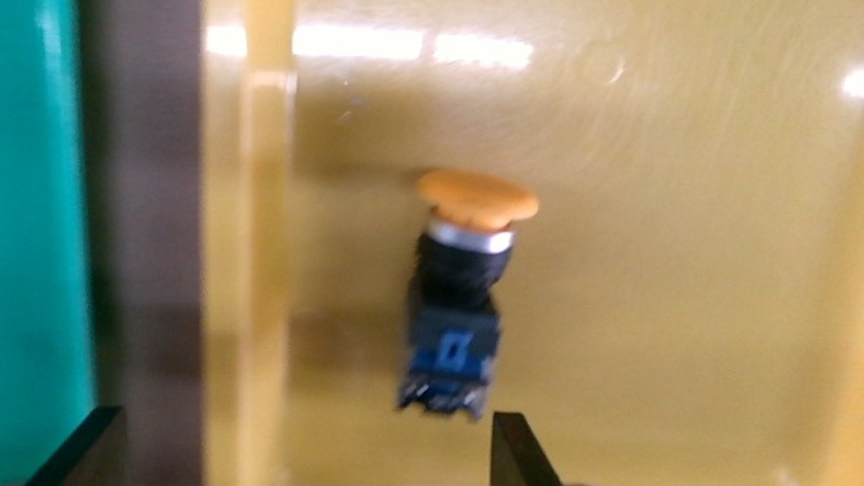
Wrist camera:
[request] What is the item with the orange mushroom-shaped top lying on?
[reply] It is lying on the smooth, shiny bottom of a yellow bin.
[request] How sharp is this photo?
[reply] The photo is somewhat blurry, with soft edges throughout.
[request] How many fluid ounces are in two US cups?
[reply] 16 fluid ounces
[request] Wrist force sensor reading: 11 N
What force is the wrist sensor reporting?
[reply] The wrist sensor is reporting a force of 11 N.
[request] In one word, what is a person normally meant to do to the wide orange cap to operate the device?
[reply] Press
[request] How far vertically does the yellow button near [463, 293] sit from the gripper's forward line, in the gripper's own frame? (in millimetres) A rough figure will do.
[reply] 26 mm up
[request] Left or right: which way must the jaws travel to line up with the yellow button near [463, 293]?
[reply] Right
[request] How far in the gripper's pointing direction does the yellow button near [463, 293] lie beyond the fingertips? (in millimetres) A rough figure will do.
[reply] Approximately 41 mm
